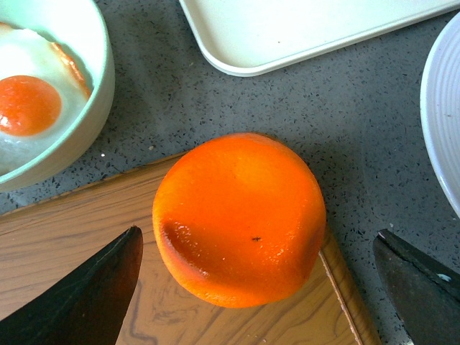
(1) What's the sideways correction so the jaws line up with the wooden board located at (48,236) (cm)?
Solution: 10.8 centimeters to the left
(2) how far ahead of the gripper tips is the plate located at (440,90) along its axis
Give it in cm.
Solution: 9.2 centimeters
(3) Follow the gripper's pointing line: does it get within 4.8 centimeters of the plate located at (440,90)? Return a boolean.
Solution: False
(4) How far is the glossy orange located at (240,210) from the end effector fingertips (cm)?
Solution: 1.1 centimeters
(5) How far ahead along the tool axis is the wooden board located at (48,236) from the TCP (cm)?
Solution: 4.1 centimeters
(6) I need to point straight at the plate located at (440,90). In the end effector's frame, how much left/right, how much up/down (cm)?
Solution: 11.5 centimeters to the right, then 3.0 centimeters up
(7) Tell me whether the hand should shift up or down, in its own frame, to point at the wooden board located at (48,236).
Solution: Down
